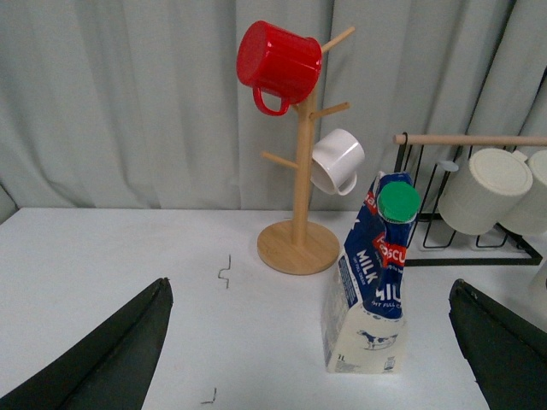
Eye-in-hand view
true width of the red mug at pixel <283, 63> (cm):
9.0
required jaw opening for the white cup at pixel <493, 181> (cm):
7.8
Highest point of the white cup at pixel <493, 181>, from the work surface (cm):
16.7
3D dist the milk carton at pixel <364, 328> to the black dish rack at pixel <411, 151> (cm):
32.7
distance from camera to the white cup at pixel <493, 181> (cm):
40.5
